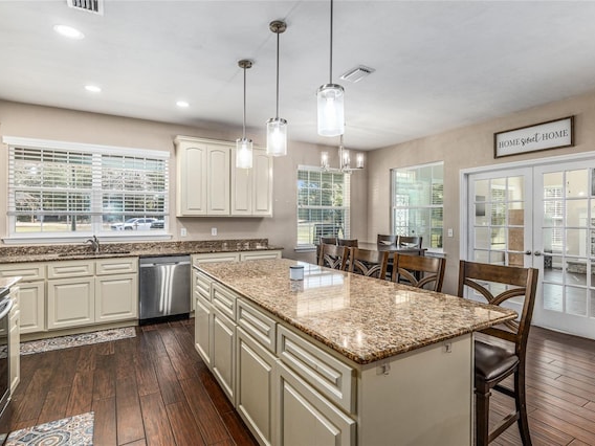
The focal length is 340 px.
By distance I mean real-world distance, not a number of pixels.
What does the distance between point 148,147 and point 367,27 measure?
3448mm

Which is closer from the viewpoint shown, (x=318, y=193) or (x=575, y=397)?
(x=575, y=397)

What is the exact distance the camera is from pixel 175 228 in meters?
4.89

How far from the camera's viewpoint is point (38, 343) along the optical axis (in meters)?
3.65

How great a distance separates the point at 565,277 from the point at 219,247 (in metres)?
4.44

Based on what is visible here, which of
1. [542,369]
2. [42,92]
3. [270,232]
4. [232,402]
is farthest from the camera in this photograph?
[270,232]

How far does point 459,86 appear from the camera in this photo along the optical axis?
3.38m

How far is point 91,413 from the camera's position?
236 centimetres

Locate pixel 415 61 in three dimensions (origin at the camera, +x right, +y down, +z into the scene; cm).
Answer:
(101, -138, 287)

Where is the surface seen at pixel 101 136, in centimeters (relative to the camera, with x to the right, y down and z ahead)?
(-251, -111, 445)

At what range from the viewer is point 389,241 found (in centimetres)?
559

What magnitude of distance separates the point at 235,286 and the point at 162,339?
2.05 m

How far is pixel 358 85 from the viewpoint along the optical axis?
3404mm

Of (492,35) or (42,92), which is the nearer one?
(492,35)

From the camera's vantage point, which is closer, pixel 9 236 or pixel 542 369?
pixel 542 369

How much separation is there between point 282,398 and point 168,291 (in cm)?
313

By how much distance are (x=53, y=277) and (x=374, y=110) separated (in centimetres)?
410

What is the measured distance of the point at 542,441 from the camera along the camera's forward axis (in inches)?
77.2

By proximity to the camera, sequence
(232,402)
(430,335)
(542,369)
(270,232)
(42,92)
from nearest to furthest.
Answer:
(430,335), (232,402), (542,369), (42,92), (270,232)

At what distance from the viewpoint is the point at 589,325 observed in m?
3.60

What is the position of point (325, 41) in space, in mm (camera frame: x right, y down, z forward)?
(215, -1387, 2594)

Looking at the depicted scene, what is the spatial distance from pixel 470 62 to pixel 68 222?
475cm

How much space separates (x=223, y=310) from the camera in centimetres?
238
